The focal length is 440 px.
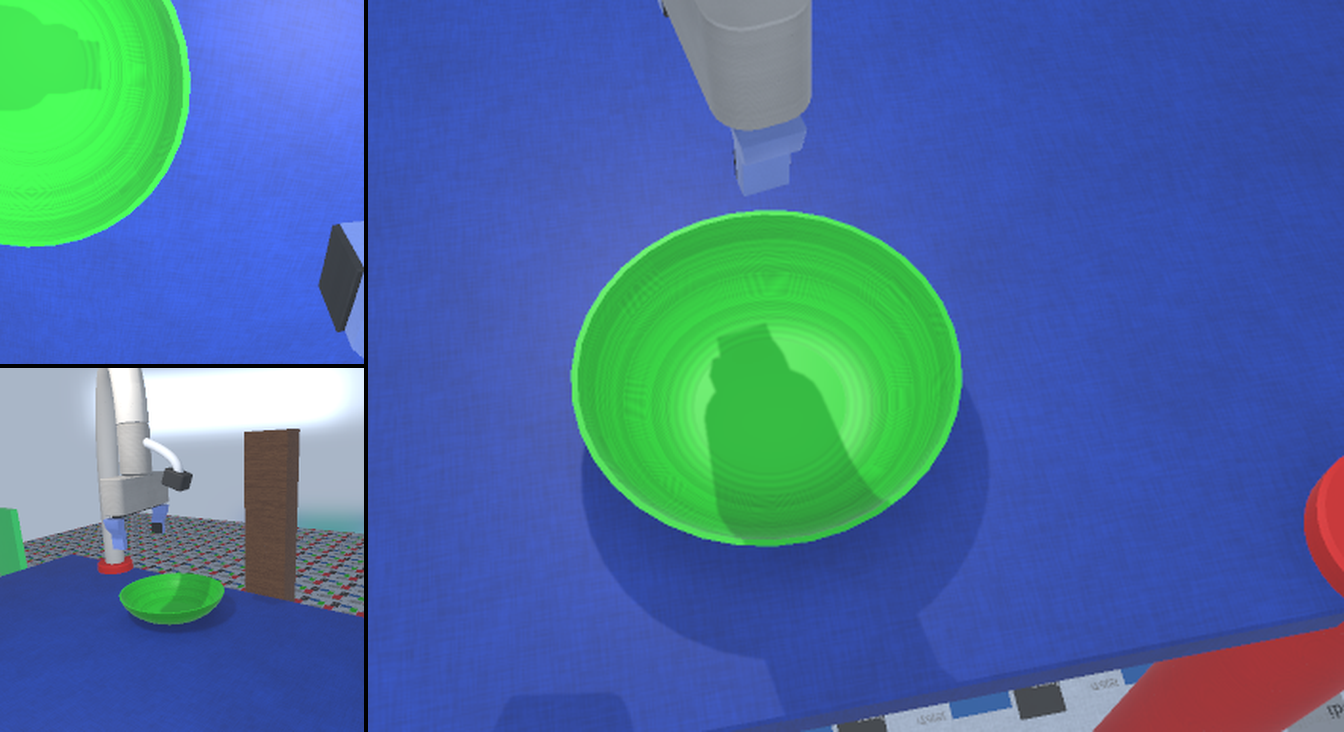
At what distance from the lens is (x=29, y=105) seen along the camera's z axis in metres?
0.247

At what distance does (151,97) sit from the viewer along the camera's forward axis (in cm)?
22.9

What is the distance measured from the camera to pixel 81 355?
0.366m

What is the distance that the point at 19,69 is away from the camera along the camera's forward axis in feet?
0.772

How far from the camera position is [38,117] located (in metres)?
0.251

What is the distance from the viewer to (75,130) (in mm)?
255

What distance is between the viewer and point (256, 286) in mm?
330

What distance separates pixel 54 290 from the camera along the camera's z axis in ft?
1.067
